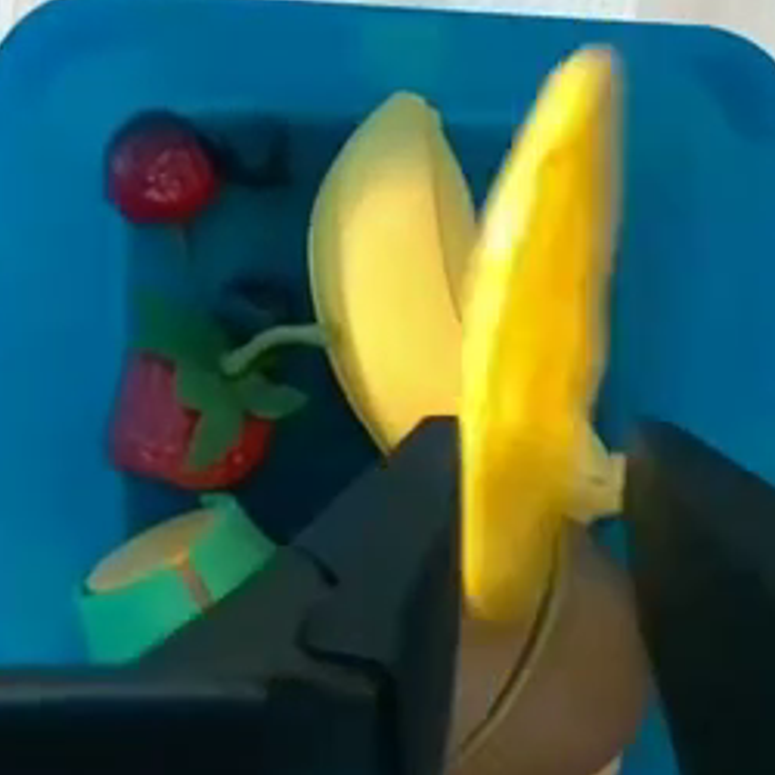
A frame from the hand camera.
Query: Always grabbing the rightmost remaining item in view, which of the teal tupperware or the strawberry at pixel (184, 416) gets picked second?
Result: the strawberry
Query: To stack the teal tupperware on top of the strawberry at pixel (184, 416), which way across the picture must the teal tupperware be moved, right or left?
Result: left
Query: If the yellow banana is tapped gently on its left side as the camera sees it, so it shifts a bit, are the red ball and the yellow banana closer together or further apart afterwards?
Result: further apart
Query: To slide the red ball away from the yellow banana, which way should I push it, left or right, from the camera's view?
Result: left
Query: If objects were handed over in order from the top of the image to the bottom, which of the teal tupperware or the strawberry at pixel (184, 416) would be handed over last?
Result: the strawberry
